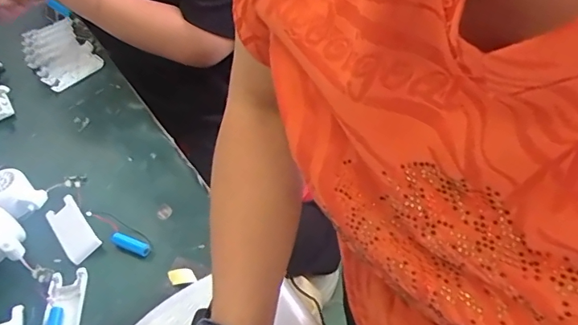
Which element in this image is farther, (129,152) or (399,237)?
(129,152)

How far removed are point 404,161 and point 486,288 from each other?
0.063 m

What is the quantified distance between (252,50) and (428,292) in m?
0.190

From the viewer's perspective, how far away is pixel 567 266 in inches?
7.17

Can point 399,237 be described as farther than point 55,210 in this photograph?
No

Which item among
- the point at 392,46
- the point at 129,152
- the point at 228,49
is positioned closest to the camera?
the point at 392,46

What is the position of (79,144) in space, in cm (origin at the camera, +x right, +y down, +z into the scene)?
(-31.6, -2.8, 69.0)

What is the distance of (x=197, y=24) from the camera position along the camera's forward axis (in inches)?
32.57

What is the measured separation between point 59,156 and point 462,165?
607mm

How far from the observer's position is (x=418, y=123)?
21.0 cm

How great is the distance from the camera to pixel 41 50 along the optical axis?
2.947 feet

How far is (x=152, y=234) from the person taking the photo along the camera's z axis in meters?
0.561

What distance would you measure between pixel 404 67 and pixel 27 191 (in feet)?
1.802

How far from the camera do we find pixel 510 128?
0.180 m

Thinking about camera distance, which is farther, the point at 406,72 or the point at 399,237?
the point at 399,237

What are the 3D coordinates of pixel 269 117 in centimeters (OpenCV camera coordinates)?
(-1.5, -3.4, 35.2)

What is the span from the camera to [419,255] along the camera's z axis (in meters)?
0.229

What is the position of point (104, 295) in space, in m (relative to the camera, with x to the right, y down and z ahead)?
(-0.203, 0.147, 0.512)

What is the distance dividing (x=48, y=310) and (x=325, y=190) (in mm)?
403

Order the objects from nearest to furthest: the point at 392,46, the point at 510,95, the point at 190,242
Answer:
1. the point at 510,95
2. the point at 392,46
3. the point at 190,242

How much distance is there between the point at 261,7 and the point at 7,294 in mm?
465

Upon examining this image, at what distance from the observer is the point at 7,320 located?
19.26 inches

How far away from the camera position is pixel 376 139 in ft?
0.702
